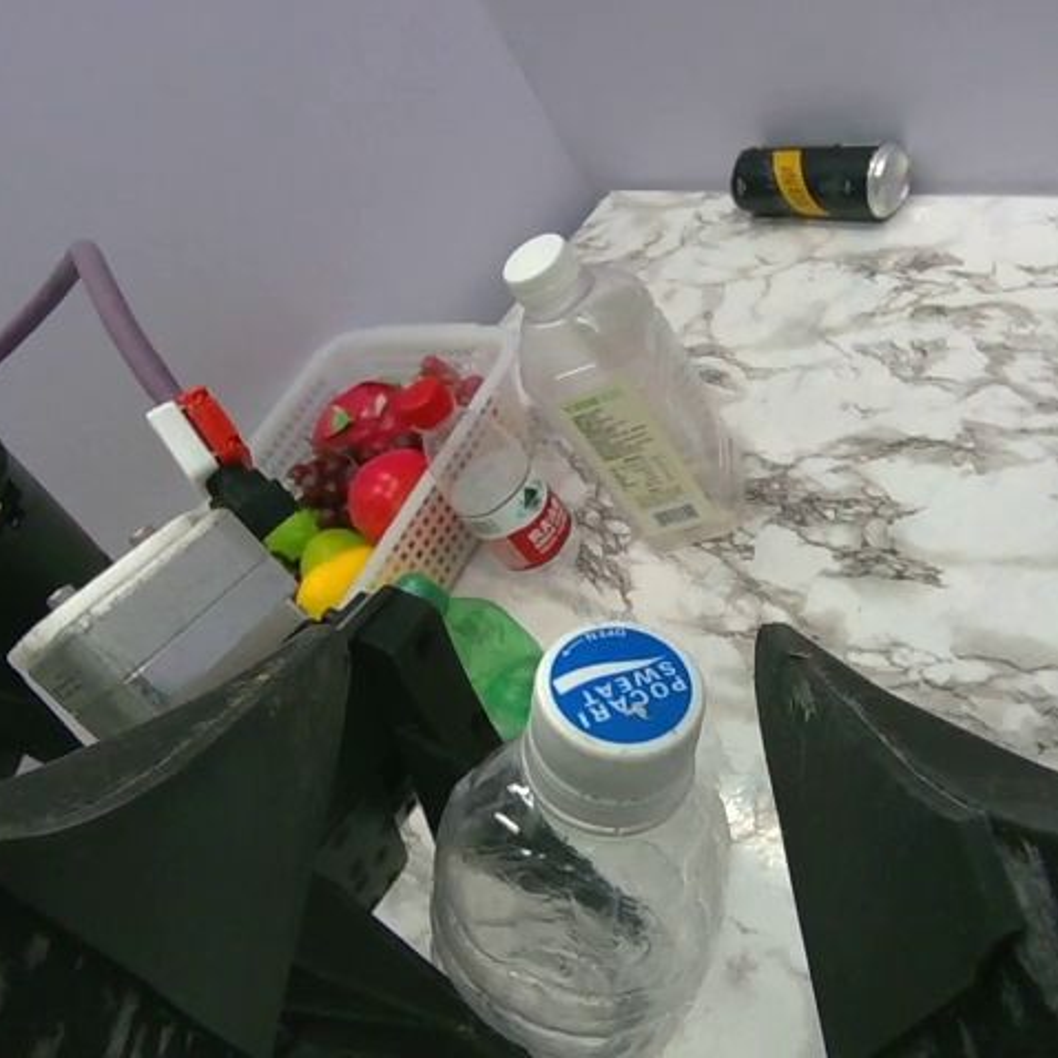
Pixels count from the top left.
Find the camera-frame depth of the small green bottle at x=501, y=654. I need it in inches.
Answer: I'd estimate 19.7 inches.
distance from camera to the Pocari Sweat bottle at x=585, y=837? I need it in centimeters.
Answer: Around 16.3 centimeters.
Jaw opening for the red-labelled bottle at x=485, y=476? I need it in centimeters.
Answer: About 6.3 centimeters.
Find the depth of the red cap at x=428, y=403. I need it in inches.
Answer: 21.3 inches from the camera.
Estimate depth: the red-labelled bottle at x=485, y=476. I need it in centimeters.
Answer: Depth: 57.8 centimeters.
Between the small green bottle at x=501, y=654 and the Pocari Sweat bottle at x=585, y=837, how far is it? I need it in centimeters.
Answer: Close to 34.1 centimeters.
